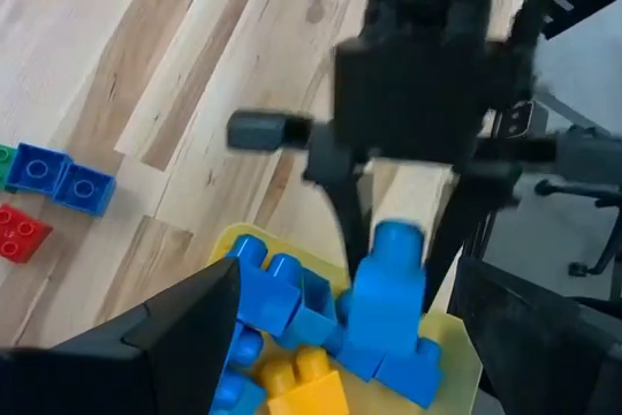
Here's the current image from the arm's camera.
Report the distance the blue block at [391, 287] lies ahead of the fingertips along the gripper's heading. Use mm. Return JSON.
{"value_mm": 61}
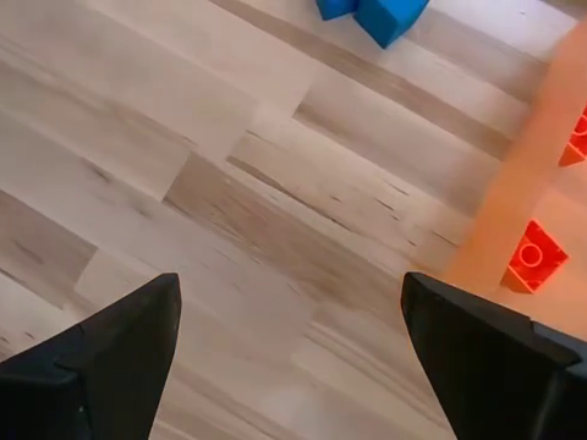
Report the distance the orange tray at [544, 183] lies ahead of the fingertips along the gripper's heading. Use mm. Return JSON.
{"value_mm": 90}
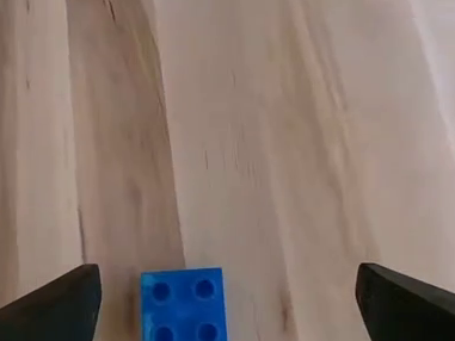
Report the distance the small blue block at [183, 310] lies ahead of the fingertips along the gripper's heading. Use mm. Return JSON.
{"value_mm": 26}
